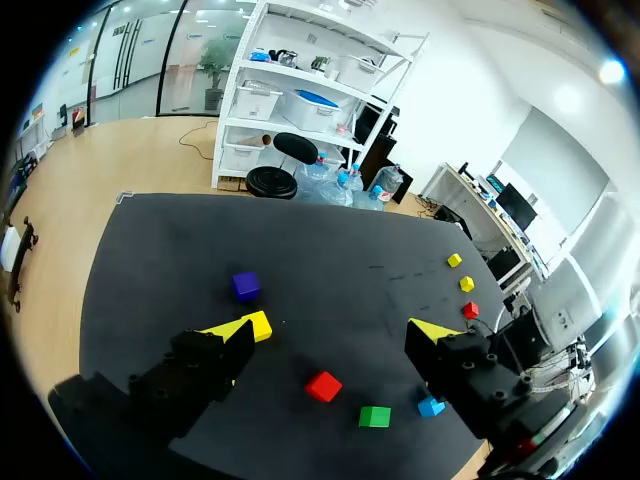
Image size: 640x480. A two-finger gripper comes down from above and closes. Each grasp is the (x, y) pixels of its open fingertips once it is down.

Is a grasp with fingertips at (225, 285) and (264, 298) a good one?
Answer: Yes

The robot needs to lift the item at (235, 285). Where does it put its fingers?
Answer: [[226, 295], [262, 286]]

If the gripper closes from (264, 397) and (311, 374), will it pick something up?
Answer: No

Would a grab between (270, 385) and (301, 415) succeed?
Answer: No

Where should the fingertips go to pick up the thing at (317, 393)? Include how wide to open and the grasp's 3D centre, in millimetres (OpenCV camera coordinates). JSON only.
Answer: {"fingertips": [[304, 374], [334, 400]], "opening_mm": 54, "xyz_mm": [-13, 182, 223]}

